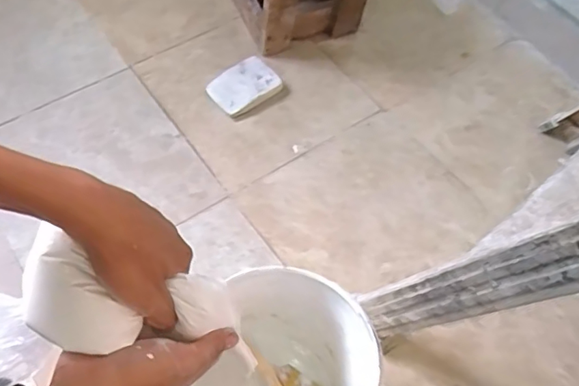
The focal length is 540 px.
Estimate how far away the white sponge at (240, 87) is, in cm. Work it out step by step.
Endpoints: (215, 104), (272, 69)
Actual size: about 10.8 cm
Size in pixels = sqrt((272 - 215)^2 + (104 - 69)^2) = 67 px
Depth = focal length * actual size / size in pixels = 540 * 10.8 / 67 = 87.0 cm
